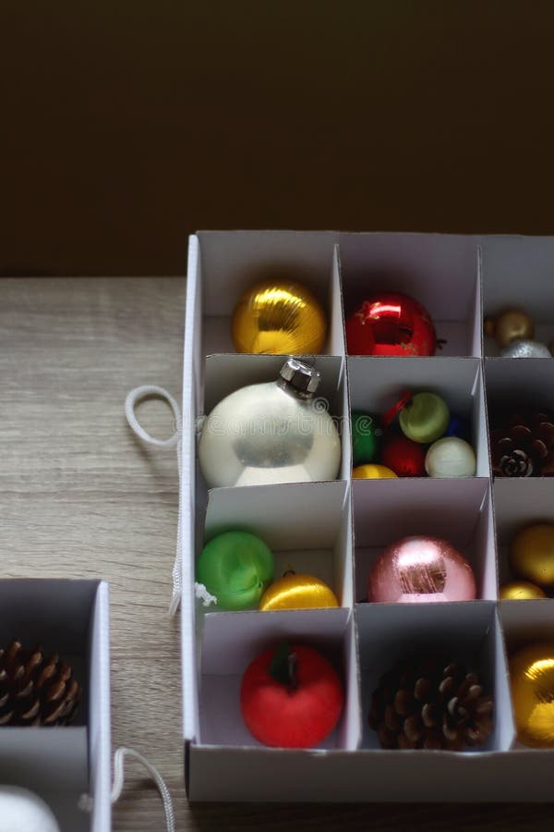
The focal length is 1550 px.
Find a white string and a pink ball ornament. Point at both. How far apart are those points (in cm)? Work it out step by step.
White string: pixel (162, 444), depth ≈ 91.3 cm
Pink ball ornament: pixel (421, 573), depth ≈ 84.3 cm
Difference in the image plane ≈ 16.2 cm
Depth difference = 91.3 - 84.3 = 7.0 cm
Distance = sqrt(difference in the image plane^2 + depth difference^2) = sqrt(16.2^2 + 7.0^2) = 17.6 cm
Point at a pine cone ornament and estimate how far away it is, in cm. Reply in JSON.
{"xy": [430, 707], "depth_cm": 80.8}
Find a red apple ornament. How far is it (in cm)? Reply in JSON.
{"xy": [291, 697], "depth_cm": 81.4}
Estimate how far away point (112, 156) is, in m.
1.155
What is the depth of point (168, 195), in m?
1.187
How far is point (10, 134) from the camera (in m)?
1.140
